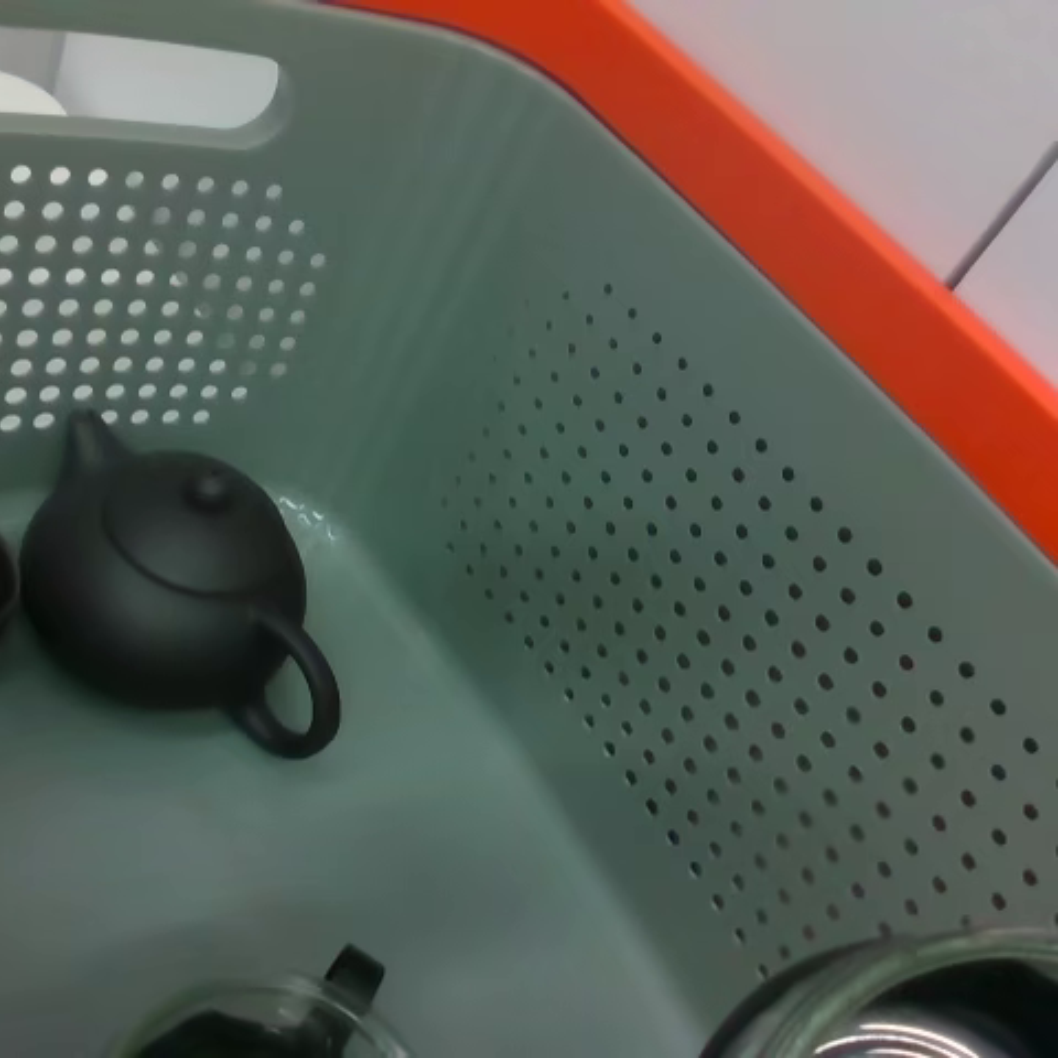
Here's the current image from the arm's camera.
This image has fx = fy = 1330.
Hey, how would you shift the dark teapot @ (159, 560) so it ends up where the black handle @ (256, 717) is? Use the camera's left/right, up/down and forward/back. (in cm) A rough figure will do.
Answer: Right 2 cm / down 4 cm / forward 2 cm
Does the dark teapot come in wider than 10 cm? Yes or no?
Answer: No
